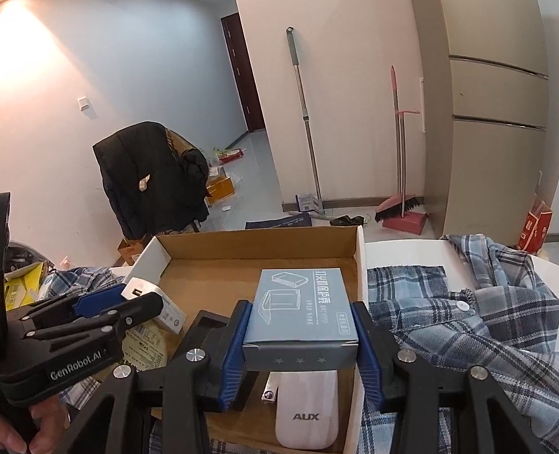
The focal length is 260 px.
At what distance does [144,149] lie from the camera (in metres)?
1.185

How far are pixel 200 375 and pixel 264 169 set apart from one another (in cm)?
255.9

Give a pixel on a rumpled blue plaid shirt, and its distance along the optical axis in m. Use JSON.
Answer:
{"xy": [486, 317], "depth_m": 0.144}

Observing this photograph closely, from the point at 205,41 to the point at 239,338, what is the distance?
3.973 metres

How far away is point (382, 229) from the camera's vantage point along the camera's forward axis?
1.381 m

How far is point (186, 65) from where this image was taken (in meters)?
2.514

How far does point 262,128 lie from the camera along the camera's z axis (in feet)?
13.448

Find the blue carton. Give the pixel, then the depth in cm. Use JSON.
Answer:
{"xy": [301, 311], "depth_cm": 10.9}

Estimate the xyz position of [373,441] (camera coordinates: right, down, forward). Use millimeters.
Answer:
(58, 138, 113)

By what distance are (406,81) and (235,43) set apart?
133.91 inches

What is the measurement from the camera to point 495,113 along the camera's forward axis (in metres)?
0.667

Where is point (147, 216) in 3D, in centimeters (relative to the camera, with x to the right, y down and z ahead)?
(-76.3, -7.0, 133.5)

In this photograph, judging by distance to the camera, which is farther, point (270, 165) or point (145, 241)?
point (270, 165)

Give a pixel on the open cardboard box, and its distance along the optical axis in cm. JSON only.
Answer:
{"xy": [257, 251], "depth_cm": 26.1}

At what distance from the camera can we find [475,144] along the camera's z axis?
77.8 cm

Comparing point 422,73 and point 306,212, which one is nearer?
point 422,73

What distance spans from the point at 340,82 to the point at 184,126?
6.554 feet

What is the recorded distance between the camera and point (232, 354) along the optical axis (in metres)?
0.080

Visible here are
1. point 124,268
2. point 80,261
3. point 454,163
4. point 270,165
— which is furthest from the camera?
point 270,165

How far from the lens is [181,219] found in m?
1.393

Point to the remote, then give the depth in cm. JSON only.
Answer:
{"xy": [307, 411], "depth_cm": 13.0}
